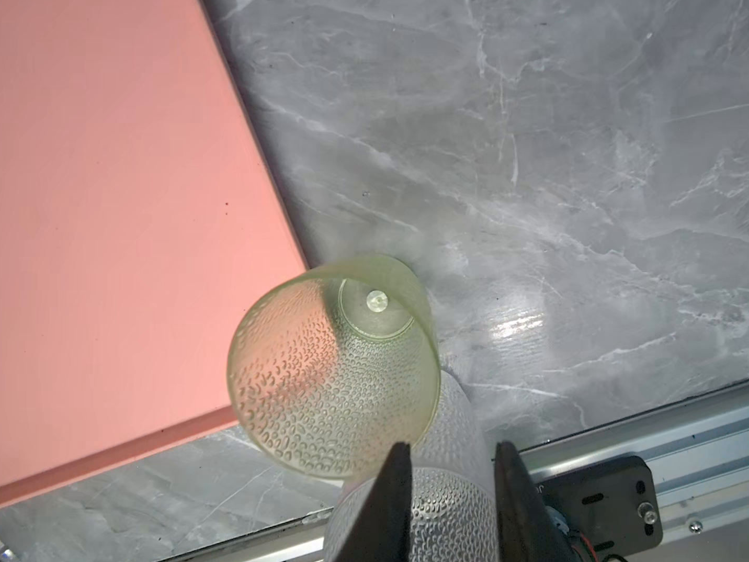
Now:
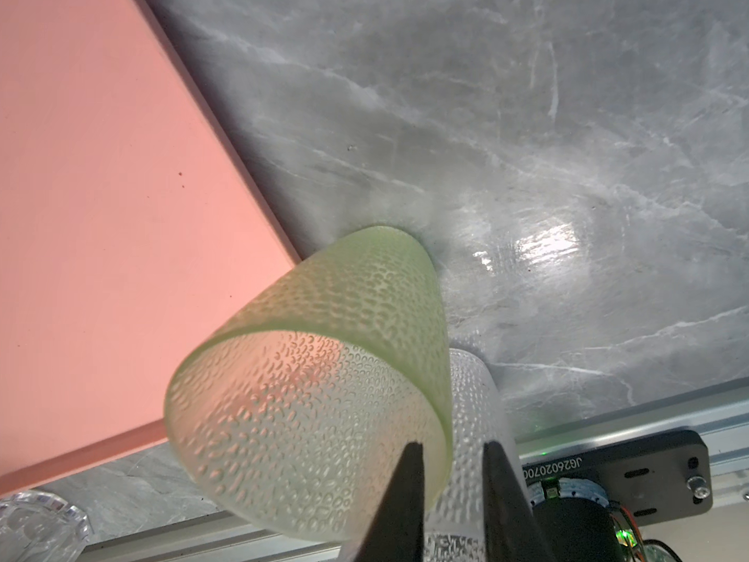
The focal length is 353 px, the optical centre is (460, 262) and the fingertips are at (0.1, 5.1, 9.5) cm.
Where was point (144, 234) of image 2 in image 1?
[182, 251]
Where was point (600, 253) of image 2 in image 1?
[551, 286]
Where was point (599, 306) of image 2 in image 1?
[553, 332]
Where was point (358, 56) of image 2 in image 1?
[379, 131]
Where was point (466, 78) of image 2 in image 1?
[454, 152]
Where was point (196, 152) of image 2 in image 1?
[244, 188]
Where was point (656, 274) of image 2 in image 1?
[595, 306]
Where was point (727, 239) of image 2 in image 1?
[644, 280]
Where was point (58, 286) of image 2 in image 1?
[89, 294]
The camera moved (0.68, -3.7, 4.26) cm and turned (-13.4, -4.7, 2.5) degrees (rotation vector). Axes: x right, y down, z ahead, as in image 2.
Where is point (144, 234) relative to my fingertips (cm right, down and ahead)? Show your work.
Match in image 1: (182, 251)
Lens distortion: small
Without the rotation = (182, 251) rotated by (13.4, 4.7, -2.5) degrees = (217, 181)
Shift in x = 217 - 144 = 73 px
Pixels from centre = 217 - 460 = -243 px
Depth = (focal length × move right - pixels from centre × move ahead) / shift = (353 × 0.68 - (-243) × 4.26) / 73 = (240.04 - (-1035.18)) / 73 = 1275.22 / 73 = 17.5 cm
Right of the camera = (x - centre x) × depth / focal length = (144 - 460) × 17.5 / 353 = -15.7 cm
Down from the camera = (y - centre y) × depth / focal length = (234 - 262) × 17.5 / 353 = -1.4 cm
From the fingertips = (right, down, depth) - fingertips = (-15.7, -1.4, 17.5) - (0.1, 5.1, 9.5) = (-15.8, -6.5, 8.0) cm
Between the fingers? no
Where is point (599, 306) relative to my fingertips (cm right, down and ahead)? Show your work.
Match in image 1: (553, 332)
Lens distortion: small
Without the rotation = (553, 332) rotated by (13.4, 4.7, -2.5) degrees = (584, 244)
Shift in y = 244 - 306 = -62 px
Pixels from centre = 244 - 262 = -18 px
Depth = (focal length × move down - pixels from centre × move ahead) / shift = (353 × (-3.7) - (-18) × 4.26) / (-62) = (-1306.1 - (-76.68)) / (-62) = -1229.42 / (-62) = 19.8 cm
Right of the camera ≈ 7.9 cm
Down from the camera ≈ 2.3 cm
From the fingertips = (right, down, depth) - fingertips = (7.9, 2.3, 19.8) - (0.1, 5.1, 9.5) = (7.8, -2.8, 10.3) cm
Between the fingers? no
